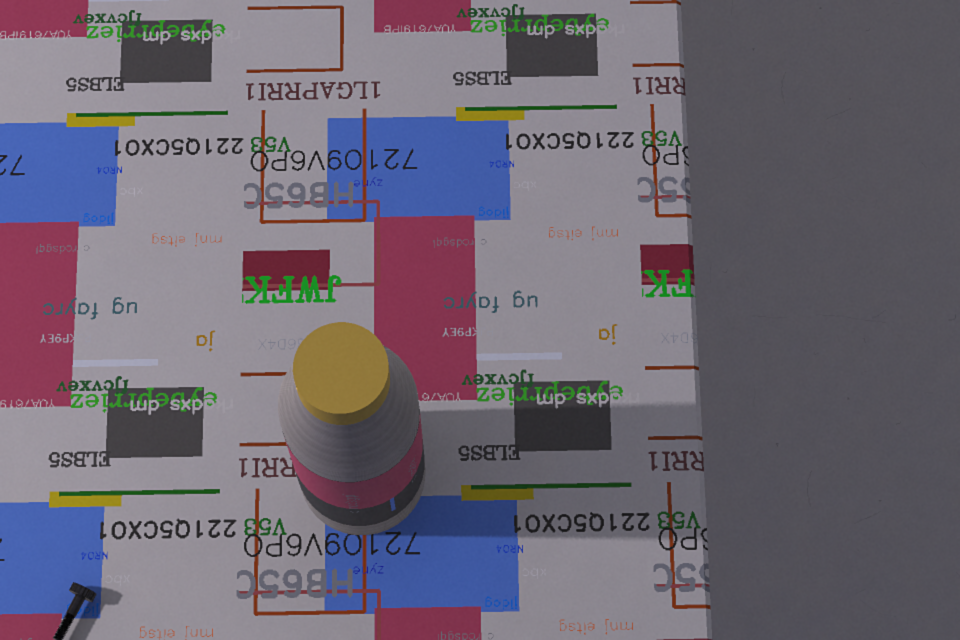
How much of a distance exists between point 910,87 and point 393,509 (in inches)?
34.17

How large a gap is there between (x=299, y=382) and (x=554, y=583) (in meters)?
0.161

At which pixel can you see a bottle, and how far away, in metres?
(353, 429), 0.709 metres

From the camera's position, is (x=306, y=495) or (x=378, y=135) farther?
(x=378, y=135)

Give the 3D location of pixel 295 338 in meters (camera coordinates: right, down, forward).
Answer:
(-0.069, 0.007, 0.837)

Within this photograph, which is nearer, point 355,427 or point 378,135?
point 355,427

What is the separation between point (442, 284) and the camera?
844 millimetres

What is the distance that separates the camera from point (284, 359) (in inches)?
32.86

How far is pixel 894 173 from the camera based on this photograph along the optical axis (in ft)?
5.047

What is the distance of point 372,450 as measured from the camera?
2.362 ft

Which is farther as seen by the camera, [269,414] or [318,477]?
[269,414]

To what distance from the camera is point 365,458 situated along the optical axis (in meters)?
0.722

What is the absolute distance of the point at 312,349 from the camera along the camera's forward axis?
69.7 centimetres

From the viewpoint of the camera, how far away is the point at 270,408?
0.829m

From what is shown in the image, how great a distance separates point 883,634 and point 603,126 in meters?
0.672

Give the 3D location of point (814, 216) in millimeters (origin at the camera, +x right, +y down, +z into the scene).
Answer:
(230, -71, 1528)

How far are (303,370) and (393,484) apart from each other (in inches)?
3.18

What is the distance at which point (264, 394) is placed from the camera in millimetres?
830
